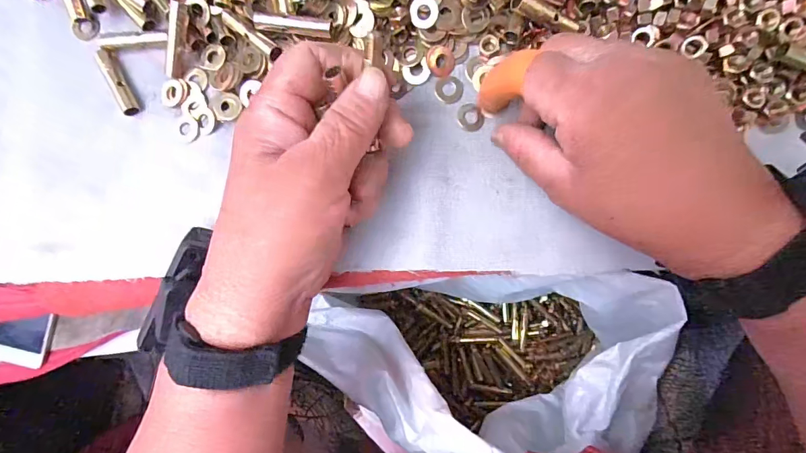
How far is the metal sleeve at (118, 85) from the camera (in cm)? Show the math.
Opposite edges: (100, 48), (134, 115)
True size ≈ 4.6 cm
Apparent size = √((134 - 100)² + (115 - 48)²) = 75 px
Focal length ≈ 420 px
Distance = focal length · true size / apparent size = 420 · 4.6 / 75 = 25.8 cm
